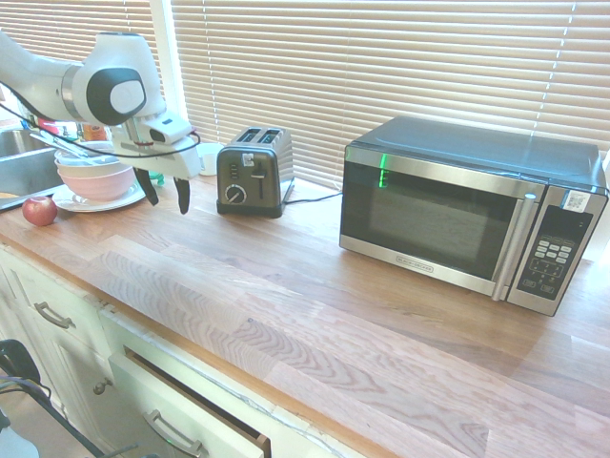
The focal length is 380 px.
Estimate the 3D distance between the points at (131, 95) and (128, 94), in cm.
0.6
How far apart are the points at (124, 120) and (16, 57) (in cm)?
15.9
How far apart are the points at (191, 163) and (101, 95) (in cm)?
19.4
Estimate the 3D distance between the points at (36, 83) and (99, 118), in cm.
10.9
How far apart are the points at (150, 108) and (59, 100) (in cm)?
14.0
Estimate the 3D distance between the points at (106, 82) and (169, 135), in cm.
13.3
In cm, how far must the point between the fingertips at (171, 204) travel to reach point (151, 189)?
5.3
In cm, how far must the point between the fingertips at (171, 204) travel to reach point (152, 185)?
5.7
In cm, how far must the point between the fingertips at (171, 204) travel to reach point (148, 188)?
5.9
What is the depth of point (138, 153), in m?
0.76
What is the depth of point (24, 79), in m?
0.57
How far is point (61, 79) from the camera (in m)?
0.57
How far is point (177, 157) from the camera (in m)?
0.72
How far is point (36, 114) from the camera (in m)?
0.62
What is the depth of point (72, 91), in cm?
56.7
